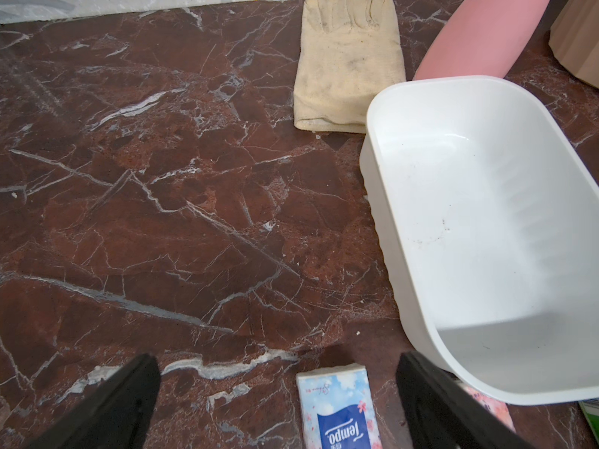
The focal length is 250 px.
Operator: Do we move right or left to line up with the white storage box at (509, 247)?
Robot: Right.
Operator: Sideways distance, fingertips to the dark blue label at (342, 427) in m?
Robot: 0.045 m right.
Operator: Is the dark blue label at (342, 427) beyond where the jaws end up after a 0.044 m advance along their pointing direction? Return a boolean.
Robot: False
Operator: Suppose you drive the end effector forward by 0.06 m. Would you still come up short of the white storage box at (509, 247)? Return a boolean.
Robot: True
